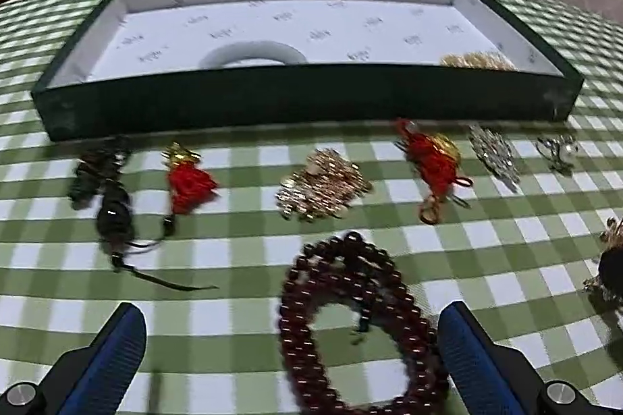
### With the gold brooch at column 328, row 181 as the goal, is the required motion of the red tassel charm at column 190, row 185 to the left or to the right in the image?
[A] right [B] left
A

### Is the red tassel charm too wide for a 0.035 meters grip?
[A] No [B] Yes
A

